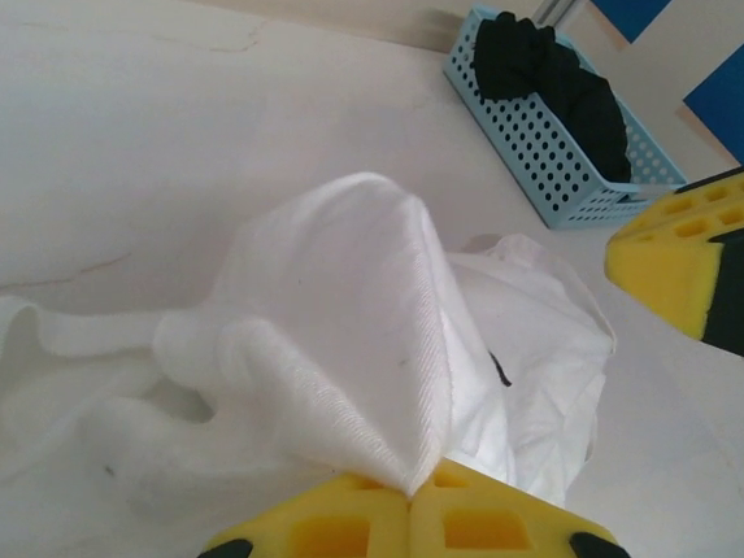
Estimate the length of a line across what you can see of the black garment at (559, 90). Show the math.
True size: about 19.8 cm
Edges: (478, 36), (627, 135)
Apparent size = sqrt((627 - 478)^2 + (135 - 36)^2) = 179 px
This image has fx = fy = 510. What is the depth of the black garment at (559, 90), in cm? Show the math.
Distance = focal length * true size / apparent size = 510 * 19.8 / 179 = 56.4 cm
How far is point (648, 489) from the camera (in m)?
0.408
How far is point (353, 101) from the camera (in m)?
0.509
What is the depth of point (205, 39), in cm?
44.6
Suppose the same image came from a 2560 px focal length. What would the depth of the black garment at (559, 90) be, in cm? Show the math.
Distance = focal length * true size / apparent size = 2560 * 19.8 / 179 = 283.2 cm
